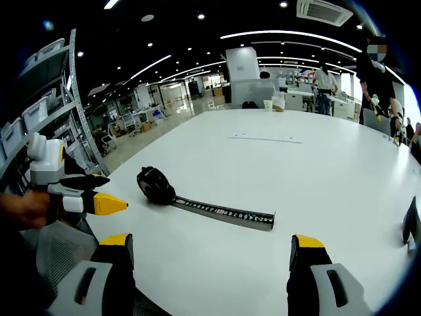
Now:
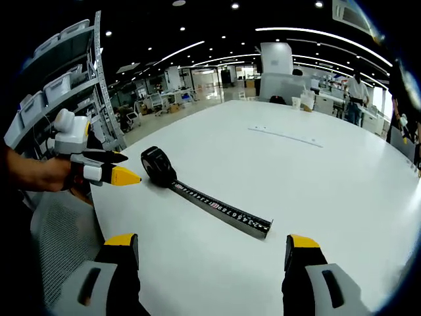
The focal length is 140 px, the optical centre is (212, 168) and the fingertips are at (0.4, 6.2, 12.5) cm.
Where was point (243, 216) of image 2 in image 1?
[248, 215]
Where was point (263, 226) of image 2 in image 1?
[268, 219]
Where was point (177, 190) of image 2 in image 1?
[179, 205]
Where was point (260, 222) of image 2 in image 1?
[264, 216]
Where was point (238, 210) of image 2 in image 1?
[243, 211]
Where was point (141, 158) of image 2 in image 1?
[137, 180]
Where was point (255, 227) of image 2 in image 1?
[261, 221]
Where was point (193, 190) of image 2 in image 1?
[196, 202]
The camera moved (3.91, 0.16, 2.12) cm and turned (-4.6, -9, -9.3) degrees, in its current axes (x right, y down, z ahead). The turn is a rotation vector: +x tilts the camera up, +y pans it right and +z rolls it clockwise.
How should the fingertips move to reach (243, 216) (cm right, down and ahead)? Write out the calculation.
Match in image 1: (248, 215)
Lens distortion: small
With the camera's turn undone = (248, 215) rotated by (4.6, 9, 9.3) degrees = (264, 212)
Disparity in x = 264 - 243 = 21 px
Pixels from centre = 264 - 212 = 52 px
Depth = (focal length * move right - pixels from centre * move ahead) / disparity = (140 * 3.91 - 52 * 2.12) / 21 = (547.4 - 110.24) / 21 = 437.16 / 21 = 20.8 cm
Right of the camera: about 4.9 cm
Down from the camera: about 7.6 cm
From the fingertips = (right, down, depth) - fingertips = (4.9, 7.6, 20.8) - (0.4, 6.2, 12.5) = (4.5, 1.4, 8.3) cm
If I closed now, would that point be between the fingertips? no
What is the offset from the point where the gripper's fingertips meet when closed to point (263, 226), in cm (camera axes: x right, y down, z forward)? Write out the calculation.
Match in image 1: (268, 219)
Lens distortion: large, but it mostly cancels out here
With the camera's turn undone = (268, 219) rotated by (4.6, 9, 9.3) degrees = (284, 220)
Disparity in x = 284 - 263 = 21 px
Pixels from centre = 284 - 212 = 72 px
Depth = (focal length * move right - pixels from centre * move ahead) / disparity = (140 * 3.91 - 72 * 2.12) / 21 = (547.4 - 152.64) / 21 = 394.76 / 21 = 18.8 cm
Right of the camera: about 7.7 cm
Down from the camera: about 8.7 cm
From the fingertips = (right, down, depth) - fingertips = (7.7, 8.7, 18.8) - (0.4, 6.2, 12.5) = (7.3, 2.5, 6.3) cm
If I closed now, would that point be between the fingertips? no
